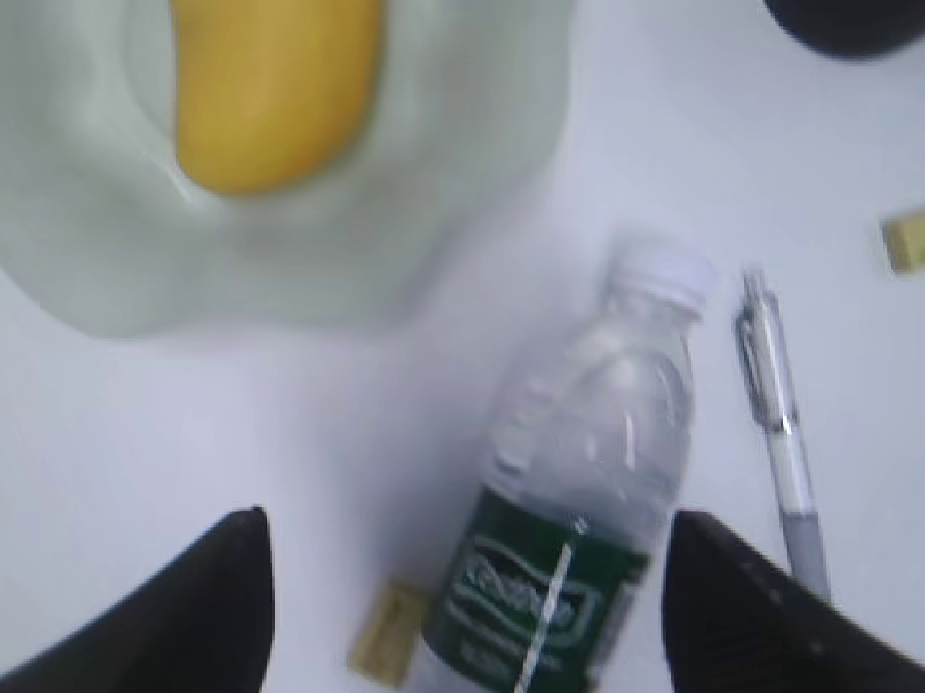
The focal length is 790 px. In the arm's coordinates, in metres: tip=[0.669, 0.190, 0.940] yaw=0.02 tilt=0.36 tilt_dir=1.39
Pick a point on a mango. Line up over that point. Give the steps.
Mango: at (277, 88)
Going straight down, the gripper lands at: (423, 432)
Gap right in the image ~ -0.046 m
Gap up in the image ~ 0.107 m
Image right, in the arm's axes = (cos(yaw), sin(yaw)) = (cos(0.02), sin(0.02)) = (1.000, 0.020)
Image up, in the arm's axes = (-sin(yaw), cos(yaw)) = (-0.020, 1.000)
Move = gap right * image right + gap up * image up = -0.046 * (1.000, 0.020) + 0.107 * (-0.020, 1.000) = (-0.048, 0.106) m
Target = tip + move = (0.669, 0.190) + (-0.048, 0.106) = (0.621, 0.296) m
Distance to move = sqrt((-0.048)**2 + 0.106**2) = 0.116 m
Lined up to begin with (within 0.02 m)? 0.116 >= 0.02, so no
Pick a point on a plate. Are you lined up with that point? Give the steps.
Plate: at (34, 210)
Going straight down, the gripper lands at: (423, 432)
Gap right in the image ~ -0.120 m
Gap up in the image ~ 0.071 m
Image right, in the arm's axes = (cos(yaw), sin(yaw)) = (cos(0.02), sin(0.02)) = (1.000, 0.020)
Image up, in the arm's axes = (-sin(yaw), cos(yaw)) = (-0.020, 1.000)
Move = gap right * image right + gap up * image up = -0.120 * (1.000, 0.020) + 0.071 * (-0.020, 1.000) = (-0.121, 0.069) m
Target = tip + move = (0.669, 0.190) + (-0.121, 0.069) = (0.548, 0.259) m
Distance to move = sqrt((-0.121)**2 + 0.069**2) = 0.139 m
Lined up (within 0.02 m)? 0.139 >= 0.02, so no
